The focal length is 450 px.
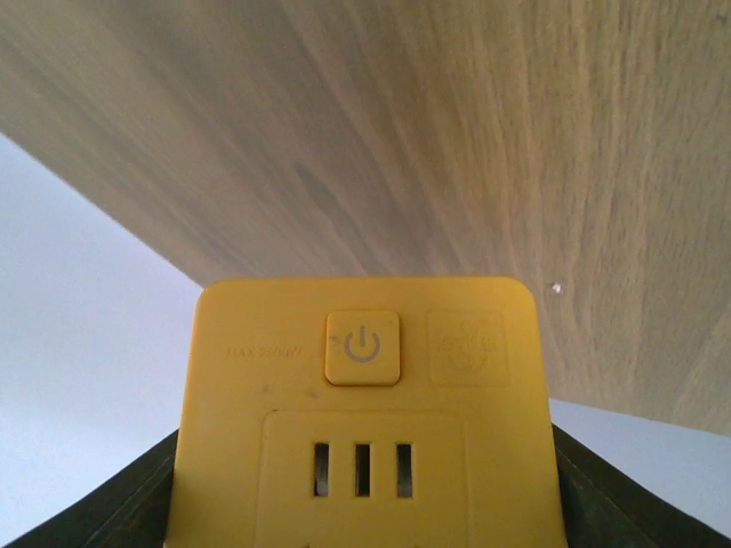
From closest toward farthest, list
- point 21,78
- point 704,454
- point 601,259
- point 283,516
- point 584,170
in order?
point 283,516
point 584,170
point 601,259
point 21,78
point 704,454

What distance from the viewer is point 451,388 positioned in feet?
0.228

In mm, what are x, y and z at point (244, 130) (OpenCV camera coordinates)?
(-31, -39, 117)

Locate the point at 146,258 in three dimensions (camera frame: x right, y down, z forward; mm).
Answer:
(-121, -11, 248)

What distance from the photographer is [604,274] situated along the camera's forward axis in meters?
0.117

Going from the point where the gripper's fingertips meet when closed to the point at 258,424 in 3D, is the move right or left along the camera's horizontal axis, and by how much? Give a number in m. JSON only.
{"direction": "left", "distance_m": 0.017}

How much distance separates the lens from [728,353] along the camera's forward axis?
12.8 cm

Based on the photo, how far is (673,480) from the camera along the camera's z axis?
0.215 meters

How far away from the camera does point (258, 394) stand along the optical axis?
0.229ft

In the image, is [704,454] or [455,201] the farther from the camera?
[704,454]

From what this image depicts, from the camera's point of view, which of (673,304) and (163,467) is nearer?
(163,467)

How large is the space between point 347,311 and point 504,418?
0.096ft

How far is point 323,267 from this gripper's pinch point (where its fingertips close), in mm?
92

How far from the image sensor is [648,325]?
0.131 metres

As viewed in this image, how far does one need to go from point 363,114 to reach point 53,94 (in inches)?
4.06

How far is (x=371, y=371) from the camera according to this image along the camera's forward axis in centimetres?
6.9

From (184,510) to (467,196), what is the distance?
0.087 m

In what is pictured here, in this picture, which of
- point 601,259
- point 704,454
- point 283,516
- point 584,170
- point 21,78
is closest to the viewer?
point 283,516

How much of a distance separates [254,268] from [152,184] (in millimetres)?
57

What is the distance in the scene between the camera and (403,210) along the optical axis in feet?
0.406

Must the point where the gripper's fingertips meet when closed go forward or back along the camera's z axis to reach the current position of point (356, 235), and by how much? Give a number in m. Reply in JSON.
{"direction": "forward", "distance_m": 0.050}

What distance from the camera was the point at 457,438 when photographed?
0.067 m

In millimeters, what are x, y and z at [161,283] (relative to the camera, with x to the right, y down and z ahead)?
(-119, 3, 263)

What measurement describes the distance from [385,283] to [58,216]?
20.4 centimetres

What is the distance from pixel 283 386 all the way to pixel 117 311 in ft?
0.709

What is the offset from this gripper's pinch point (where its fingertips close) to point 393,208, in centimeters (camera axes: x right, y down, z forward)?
(0.7, -5.4, 2.9)
